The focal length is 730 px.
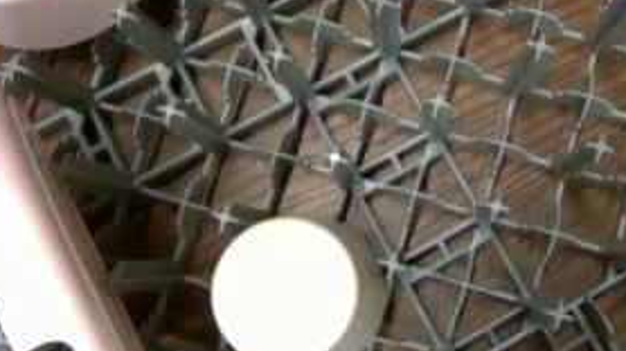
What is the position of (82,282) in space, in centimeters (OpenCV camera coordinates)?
(-6.7, 3.1, 23.4)

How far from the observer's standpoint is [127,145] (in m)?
0.425

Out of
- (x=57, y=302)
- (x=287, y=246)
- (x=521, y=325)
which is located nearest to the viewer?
(x=57, y=302)

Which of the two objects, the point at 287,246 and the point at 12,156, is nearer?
the point at 12,156

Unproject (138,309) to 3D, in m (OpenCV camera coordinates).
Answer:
(-0.090, 0.070, 0.415)

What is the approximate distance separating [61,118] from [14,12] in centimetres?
7.9

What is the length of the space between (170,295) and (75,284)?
183mm

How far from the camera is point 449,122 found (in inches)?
15.38

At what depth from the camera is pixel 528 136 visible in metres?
0.393

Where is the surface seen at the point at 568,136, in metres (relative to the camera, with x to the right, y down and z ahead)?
(0.142, -0.021, 0.389)

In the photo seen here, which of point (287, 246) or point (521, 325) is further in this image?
point (521, 325)

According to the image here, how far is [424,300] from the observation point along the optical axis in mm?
388

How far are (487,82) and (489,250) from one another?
0.092 meters

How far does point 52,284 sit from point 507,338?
0.239 meters

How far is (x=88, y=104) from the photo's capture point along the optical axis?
1.368 ft

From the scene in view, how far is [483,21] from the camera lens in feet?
1.320

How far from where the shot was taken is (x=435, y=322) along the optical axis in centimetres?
38.6

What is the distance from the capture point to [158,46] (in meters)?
0.388

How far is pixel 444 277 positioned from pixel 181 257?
5.60 inches

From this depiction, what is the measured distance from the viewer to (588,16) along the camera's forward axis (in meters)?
0.394

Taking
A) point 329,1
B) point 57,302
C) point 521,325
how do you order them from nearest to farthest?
1. point 57,302
2. point 521,325
3. point 329,1

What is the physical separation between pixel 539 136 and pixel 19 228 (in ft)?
0.875

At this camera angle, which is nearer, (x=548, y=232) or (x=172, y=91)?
(x=548, y=232)
